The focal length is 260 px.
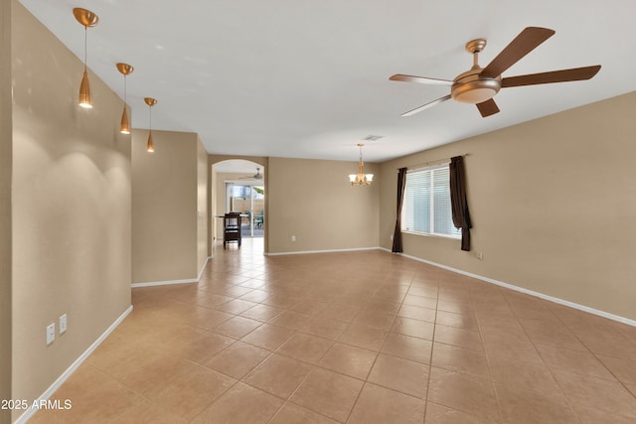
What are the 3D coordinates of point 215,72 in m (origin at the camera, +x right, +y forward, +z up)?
(-0.97, 2.45, 1.32)

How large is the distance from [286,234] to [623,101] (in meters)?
6.20

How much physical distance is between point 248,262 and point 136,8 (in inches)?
200

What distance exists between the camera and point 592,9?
1.65 m

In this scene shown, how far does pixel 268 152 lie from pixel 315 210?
2015 mm

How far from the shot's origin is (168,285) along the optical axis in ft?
14.1

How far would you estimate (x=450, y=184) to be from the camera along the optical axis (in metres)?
5.15

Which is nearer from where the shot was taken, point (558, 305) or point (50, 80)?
point (50, 80)

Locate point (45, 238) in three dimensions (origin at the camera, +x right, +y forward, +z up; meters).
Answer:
(-1.89, 1.79, -0.19)

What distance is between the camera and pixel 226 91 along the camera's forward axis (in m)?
2.86

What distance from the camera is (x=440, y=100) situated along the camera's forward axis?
87.3 inches

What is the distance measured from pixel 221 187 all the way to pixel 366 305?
843 centimetres

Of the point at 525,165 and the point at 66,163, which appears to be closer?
the point at 66,163

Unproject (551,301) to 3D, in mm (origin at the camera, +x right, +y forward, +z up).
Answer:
(3284, 3641, -1260)

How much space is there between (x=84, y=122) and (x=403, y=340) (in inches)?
140

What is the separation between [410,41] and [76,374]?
3690mm

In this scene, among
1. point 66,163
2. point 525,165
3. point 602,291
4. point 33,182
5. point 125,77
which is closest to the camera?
point 33,182

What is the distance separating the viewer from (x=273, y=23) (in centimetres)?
177

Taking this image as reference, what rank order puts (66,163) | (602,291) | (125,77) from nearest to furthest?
(66,163) → (125,77) → (602,291)

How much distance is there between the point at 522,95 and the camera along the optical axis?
9.73ft

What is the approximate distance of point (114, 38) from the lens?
194cm

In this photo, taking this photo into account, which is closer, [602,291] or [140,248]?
[602,291]

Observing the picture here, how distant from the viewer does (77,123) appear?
6.94 feet
